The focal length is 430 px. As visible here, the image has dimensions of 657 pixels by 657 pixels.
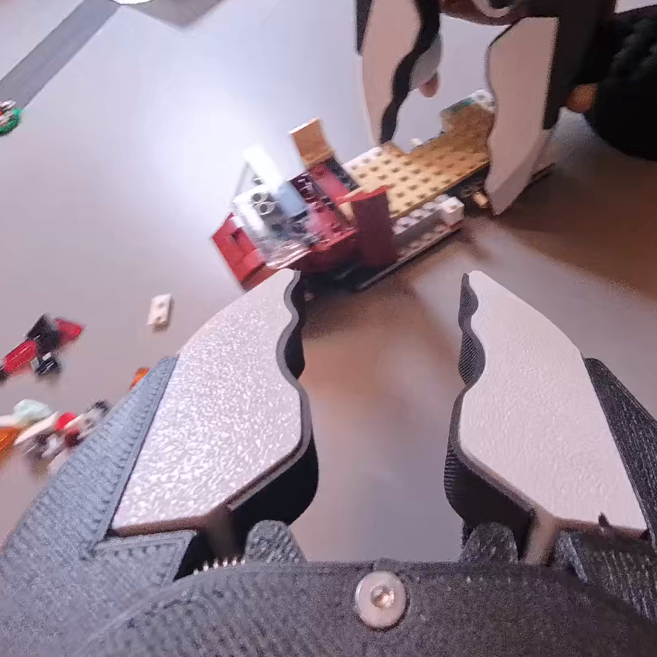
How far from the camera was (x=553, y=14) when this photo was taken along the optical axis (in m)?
0.144

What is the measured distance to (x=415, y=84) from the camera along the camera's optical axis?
0.225 metres

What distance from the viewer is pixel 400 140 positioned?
0.262 m

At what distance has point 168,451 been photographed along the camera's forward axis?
3.02 inches

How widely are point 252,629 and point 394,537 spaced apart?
130mm

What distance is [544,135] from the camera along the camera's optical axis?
0.171 metres

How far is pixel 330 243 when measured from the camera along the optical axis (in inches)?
7.33

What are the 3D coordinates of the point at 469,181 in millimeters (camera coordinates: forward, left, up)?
(218, -76, 79)

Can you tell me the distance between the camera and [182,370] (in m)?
0.093

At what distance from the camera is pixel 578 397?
78mm

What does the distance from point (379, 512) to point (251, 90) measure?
0.961 ft

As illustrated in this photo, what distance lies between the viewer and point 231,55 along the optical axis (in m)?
0.338

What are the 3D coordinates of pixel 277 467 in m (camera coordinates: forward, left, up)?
(0.072, 0.008, -0.022)

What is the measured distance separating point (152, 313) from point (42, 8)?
0.398m

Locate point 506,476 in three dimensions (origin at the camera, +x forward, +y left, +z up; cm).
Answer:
(6.6, -2.8, -2.3)

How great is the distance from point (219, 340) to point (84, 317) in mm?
180
